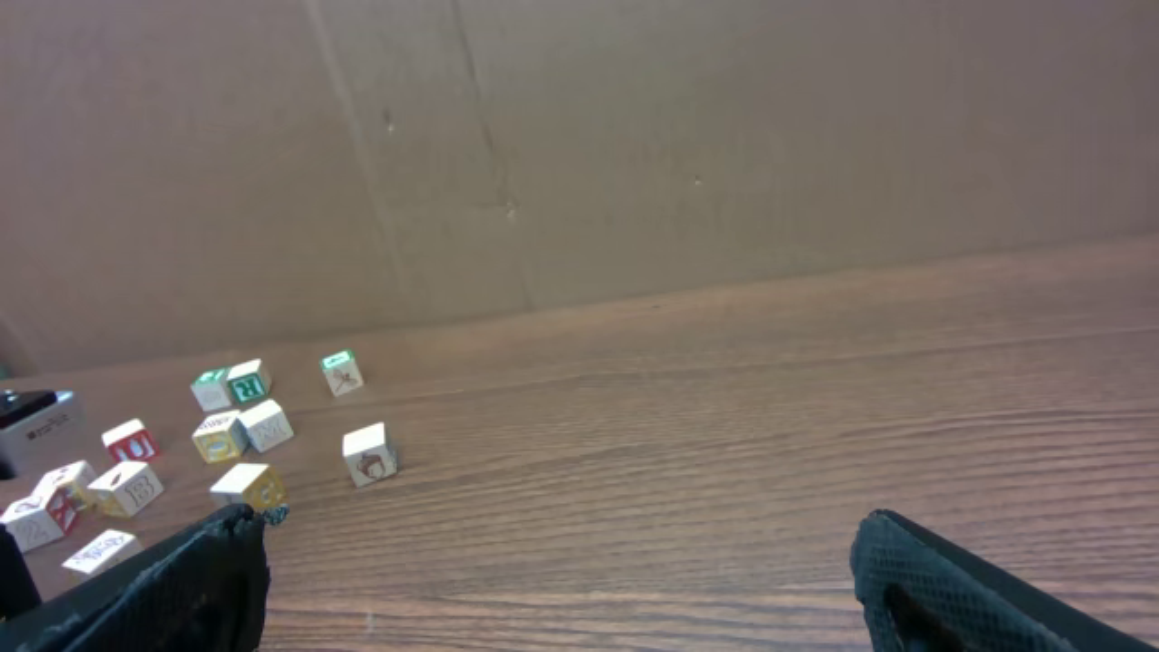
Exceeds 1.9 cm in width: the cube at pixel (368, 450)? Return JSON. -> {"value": true}
